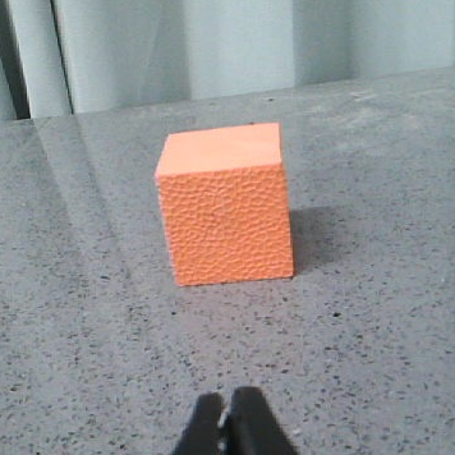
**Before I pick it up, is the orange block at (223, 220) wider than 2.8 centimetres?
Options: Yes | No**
Yes

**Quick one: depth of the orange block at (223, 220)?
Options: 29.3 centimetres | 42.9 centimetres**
29.3 centimetres

